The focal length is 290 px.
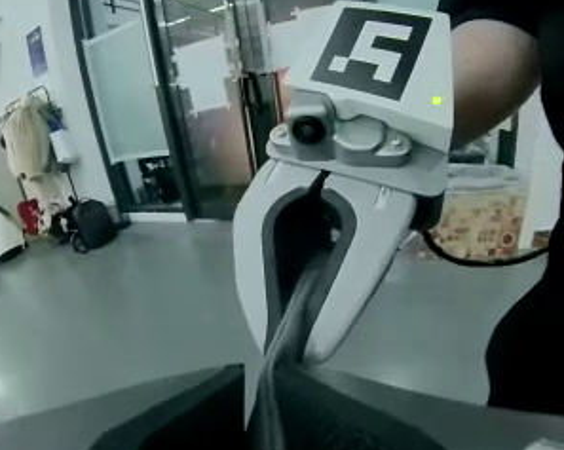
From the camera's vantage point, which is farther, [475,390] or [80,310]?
[80,310]

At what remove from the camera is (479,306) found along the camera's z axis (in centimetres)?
138.0

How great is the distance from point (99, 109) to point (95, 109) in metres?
0.042

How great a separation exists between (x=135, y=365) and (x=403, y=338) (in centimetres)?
131.7

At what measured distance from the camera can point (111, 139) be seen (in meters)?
2.791

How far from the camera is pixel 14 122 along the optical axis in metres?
2.067

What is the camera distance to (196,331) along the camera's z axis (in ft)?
4.773

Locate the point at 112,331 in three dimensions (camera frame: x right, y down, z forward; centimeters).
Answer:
(-98.2, 62.9, 146.2)

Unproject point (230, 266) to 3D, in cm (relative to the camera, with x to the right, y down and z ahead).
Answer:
(-36.6, 30.1, 202.1)

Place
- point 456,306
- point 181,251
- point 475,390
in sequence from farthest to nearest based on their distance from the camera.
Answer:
point 181,251 > point 456,306 > point 475,390

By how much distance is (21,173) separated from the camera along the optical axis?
2222mm

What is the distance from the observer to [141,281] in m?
1.921

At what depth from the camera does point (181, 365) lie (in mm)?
1240

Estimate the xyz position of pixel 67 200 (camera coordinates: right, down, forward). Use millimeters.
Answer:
(-2416, -284, 2750)

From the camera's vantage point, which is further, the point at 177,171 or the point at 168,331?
the point at 177,171

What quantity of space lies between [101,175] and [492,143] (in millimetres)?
3649

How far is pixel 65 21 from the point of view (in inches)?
83.35

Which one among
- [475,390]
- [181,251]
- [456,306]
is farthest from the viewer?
[181,251]

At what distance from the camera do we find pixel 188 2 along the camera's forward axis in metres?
1.957

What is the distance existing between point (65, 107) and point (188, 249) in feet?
6.519

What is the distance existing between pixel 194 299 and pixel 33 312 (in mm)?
1268

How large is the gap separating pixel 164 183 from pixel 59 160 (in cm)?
108.5

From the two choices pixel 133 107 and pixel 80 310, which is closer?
pixel 80 310
